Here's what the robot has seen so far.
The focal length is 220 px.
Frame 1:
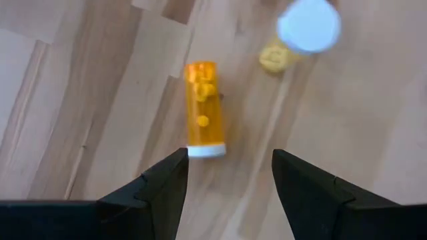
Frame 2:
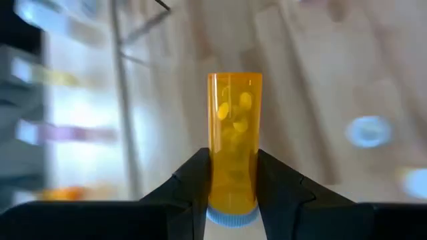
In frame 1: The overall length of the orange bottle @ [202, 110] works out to 6.2 centimeters.
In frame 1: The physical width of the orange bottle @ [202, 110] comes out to 2.4 centimeters.
